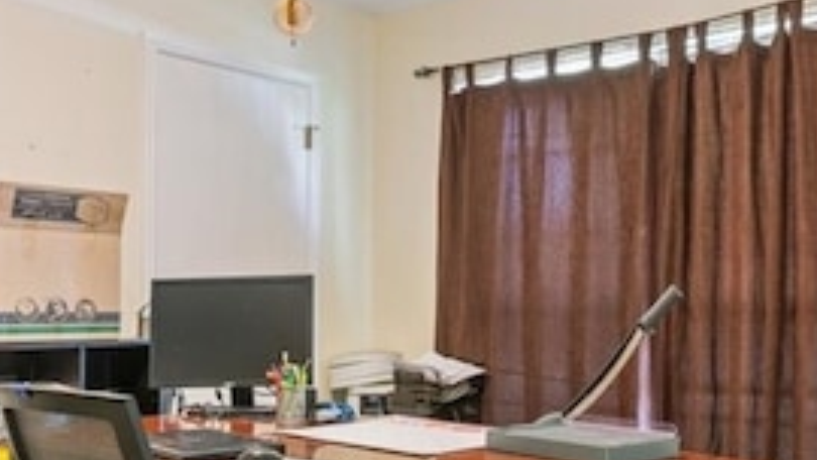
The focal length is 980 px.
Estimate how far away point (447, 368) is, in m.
4.004
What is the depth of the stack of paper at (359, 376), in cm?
427.7
